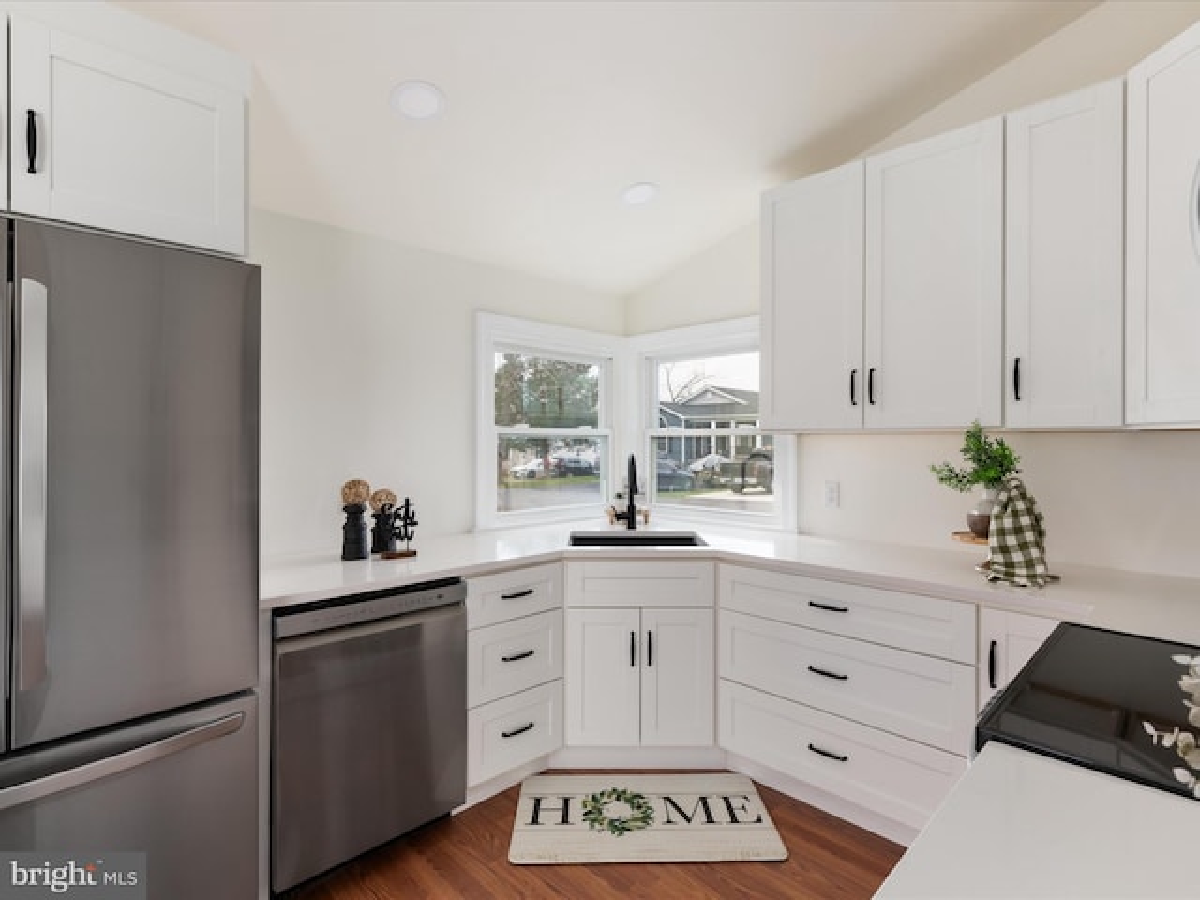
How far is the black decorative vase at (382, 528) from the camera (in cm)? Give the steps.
Edges: (383, 504), (382, 554)
Physical size ~ 19.0 cm
Size in the image = sqrt((383 - 382)**2 + (554 - 504)**2) = 50 px
Focal length ~ 610 px
Depth = focal length * physical size / size in the image = 610 * 19.0 / 50 = 231.8 cm
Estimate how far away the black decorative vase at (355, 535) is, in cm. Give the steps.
Edges: (355, 503), (355, 560)
Physical size ~ 21.0 cm
Size in the image = 560 - 503 = 57 px
Depth = focal length * physical size / size in the image = 610 * 21.0 / 57 = 224.7 cm
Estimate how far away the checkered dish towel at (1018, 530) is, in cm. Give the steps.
Edges: (1017, 475), (1017, 586)
Physical size ~ 33.4 cm
Size in the image = 586 - 475 = 111 px
Depth = focal length * physical size / size in the image = 610 * 33.4 / 111 = 183.5 cm
